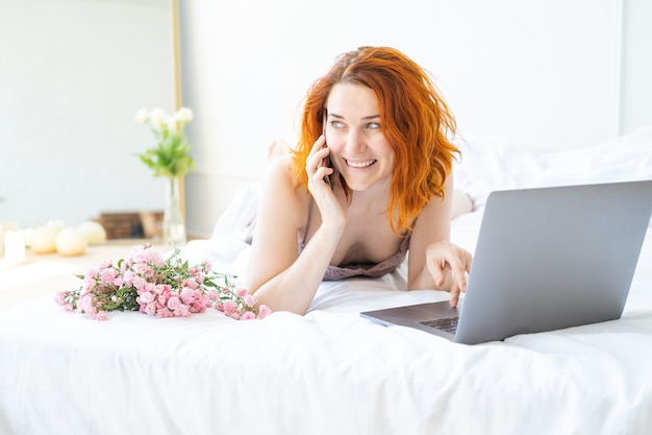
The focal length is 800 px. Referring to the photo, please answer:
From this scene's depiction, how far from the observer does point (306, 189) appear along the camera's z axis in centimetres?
203

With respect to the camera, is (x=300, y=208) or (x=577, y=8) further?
(x=577, y=8)

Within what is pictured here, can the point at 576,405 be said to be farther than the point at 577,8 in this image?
No

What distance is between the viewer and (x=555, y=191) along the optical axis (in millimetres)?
1293

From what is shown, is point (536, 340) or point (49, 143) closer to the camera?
point (536, 340)

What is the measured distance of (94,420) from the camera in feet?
4.46

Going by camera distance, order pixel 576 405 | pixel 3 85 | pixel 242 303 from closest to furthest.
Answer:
pixel 576 405 → pixel 242 303 → pixel 3 85

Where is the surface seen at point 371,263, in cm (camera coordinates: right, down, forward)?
(13, 13, 229)

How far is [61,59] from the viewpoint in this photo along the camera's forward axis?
4.92 metres

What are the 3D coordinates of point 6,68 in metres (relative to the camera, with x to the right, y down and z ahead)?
(-1.94, -0.90, 4.84)

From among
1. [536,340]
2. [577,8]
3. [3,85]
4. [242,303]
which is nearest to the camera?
[536,340]

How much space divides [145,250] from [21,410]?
1.33ft

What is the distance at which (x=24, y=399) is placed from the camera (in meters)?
1.40

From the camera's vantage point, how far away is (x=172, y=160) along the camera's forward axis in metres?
4.82

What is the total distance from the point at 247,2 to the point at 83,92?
117cm

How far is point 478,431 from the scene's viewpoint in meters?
1.17

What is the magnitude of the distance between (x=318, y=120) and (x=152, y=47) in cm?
340

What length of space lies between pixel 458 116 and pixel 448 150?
6.57 feet

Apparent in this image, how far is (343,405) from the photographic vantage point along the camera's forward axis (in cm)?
122

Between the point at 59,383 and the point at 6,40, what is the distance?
155 inches

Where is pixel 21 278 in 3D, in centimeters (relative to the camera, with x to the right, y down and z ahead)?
(-153, 30, 399)

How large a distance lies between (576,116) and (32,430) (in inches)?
113

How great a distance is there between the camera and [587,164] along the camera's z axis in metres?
2.87
